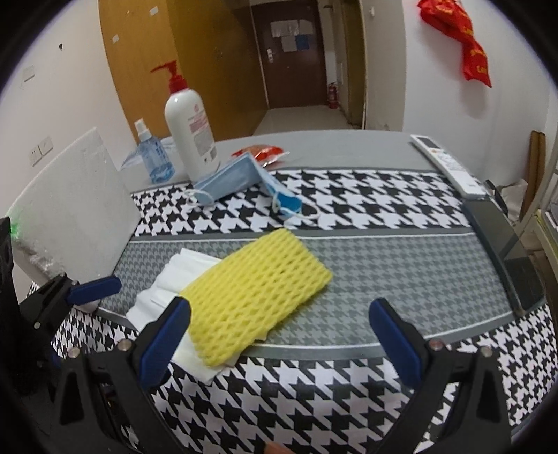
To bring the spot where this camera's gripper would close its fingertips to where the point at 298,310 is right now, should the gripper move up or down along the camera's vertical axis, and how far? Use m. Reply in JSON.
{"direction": "down", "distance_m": 0.020}

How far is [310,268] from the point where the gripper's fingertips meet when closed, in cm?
3.9

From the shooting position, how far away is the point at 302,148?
34.1 centimetres

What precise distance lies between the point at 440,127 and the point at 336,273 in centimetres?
134.7

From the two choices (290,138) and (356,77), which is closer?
(290,138)

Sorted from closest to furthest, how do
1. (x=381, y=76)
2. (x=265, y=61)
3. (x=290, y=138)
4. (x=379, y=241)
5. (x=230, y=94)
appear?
(x=379, y=241) → (x=290, y=138) → (x=381, y=76) → (x=230, y=94) → (x=265, y=61)

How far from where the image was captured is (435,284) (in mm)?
150

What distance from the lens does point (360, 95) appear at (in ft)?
6.634

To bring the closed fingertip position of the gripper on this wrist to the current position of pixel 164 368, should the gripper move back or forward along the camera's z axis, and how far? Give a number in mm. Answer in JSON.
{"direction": "back", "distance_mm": 58}

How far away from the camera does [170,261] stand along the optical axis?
0.647 ft

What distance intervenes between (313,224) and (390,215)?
0.290ft

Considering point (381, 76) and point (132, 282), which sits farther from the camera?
point (381, 76)

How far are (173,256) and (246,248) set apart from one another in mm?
88

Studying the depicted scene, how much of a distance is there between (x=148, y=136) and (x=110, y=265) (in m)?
0.230

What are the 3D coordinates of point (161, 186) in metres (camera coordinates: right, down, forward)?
(-0.216, -0.093, 0.339)

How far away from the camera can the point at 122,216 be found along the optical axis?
0.236 metres

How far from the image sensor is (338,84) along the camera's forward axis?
2611 millimetres

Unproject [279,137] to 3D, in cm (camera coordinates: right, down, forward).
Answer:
(-0.1, -19.7, 39.0)

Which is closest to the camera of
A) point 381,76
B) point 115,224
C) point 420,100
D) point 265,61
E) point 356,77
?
point 115,224

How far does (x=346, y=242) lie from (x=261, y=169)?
12.1cm

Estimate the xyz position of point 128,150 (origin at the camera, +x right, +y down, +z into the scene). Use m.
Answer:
(-1.141, -0.656, 1.220)

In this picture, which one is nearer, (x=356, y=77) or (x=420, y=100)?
(x=420, y=100)

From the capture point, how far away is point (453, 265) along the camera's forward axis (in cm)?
15.7

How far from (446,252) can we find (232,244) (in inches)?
8.79

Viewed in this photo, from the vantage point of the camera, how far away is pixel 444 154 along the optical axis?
26.1 centimetres

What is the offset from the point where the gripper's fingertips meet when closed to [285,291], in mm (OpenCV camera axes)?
(3, 1, 17)

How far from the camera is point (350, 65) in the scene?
5.829ft
